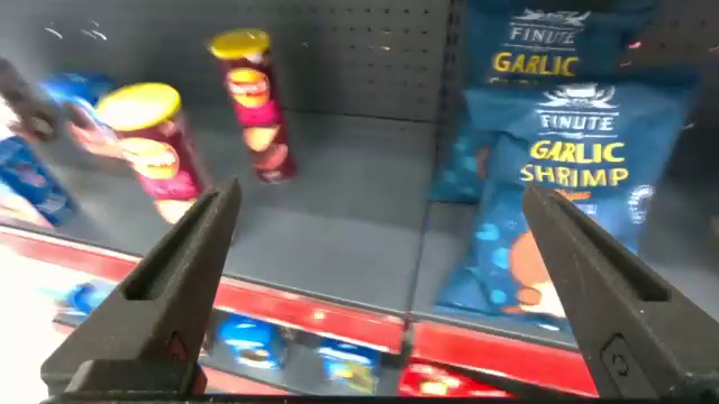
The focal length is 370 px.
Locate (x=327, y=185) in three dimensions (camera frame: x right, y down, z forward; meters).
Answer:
(-0.048, -0.023, 0.582)

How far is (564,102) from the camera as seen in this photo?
341mm

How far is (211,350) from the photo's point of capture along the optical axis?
82.0 cm

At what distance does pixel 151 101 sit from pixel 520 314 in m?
0.423

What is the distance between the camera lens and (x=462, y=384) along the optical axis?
64.8cm

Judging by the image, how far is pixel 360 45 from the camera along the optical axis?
0.520 meters

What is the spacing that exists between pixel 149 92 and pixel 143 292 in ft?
1.144

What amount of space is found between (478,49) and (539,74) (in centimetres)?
7.1

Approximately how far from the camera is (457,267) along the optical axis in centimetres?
43.0

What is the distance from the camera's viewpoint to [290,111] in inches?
25.19

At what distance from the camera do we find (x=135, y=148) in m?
0.361

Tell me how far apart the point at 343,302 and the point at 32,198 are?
1.506 ft

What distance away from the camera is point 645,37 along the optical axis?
41.0 centimetres

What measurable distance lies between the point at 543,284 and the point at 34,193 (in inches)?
25.80

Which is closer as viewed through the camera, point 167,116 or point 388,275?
point 167,116

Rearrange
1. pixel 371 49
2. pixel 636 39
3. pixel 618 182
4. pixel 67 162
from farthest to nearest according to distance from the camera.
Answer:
pixel 67 162, pixel 371 49, pixel 636 39, pixel 618 182

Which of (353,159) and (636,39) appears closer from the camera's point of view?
(636,39)

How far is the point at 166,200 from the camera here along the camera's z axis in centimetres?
41.2

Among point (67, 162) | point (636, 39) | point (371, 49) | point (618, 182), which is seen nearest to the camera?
point (618, 182)

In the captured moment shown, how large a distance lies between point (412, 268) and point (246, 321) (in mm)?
419

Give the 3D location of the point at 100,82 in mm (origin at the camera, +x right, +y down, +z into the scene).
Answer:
(-405, -186, 578)

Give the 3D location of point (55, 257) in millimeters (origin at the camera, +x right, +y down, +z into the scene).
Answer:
(-445, 85, 540)

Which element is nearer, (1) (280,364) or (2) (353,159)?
(2) (353,159)
